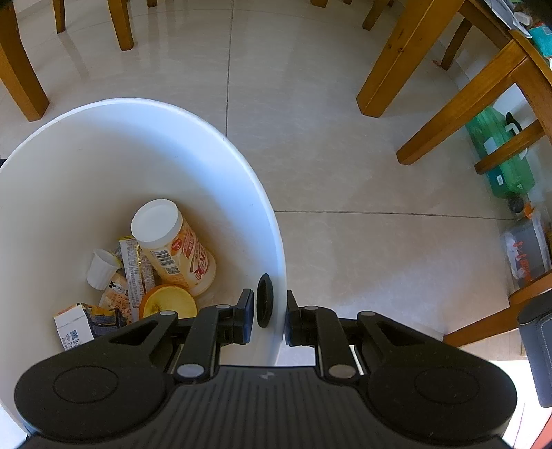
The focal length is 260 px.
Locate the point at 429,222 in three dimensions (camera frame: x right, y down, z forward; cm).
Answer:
(32.8, -4.2, 48.0)

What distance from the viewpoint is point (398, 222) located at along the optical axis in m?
0.46

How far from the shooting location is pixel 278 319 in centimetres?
10.8

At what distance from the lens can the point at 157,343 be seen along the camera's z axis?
6.7cm

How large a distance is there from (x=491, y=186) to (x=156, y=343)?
37.03 inches

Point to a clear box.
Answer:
(528,252)

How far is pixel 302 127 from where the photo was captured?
1.547 feet

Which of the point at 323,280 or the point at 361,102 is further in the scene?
the point at 361,102

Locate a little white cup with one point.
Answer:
(99, 269)

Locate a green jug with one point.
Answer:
(517,174)

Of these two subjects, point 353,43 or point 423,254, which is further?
point 353,43

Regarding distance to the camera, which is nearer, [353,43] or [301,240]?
[301,240]

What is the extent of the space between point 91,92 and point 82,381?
2.084ft

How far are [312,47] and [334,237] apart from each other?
0.58 metres

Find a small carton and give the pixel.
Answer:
(74,326)

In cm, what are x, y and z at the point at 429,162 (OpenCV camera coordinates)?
(38.7, -20.1, 54.4)

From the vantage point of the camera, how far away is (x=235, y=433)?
0.04 metres

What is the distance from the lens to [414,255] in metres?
0.44

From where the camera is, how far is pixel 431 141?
448 mm

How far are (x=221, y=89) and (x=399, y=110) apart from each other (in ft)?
1.51

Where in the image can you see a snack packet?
(136, 269)

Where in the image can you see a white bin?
[173, 114]

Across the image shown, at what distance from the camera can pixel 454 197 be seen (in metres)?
0.53
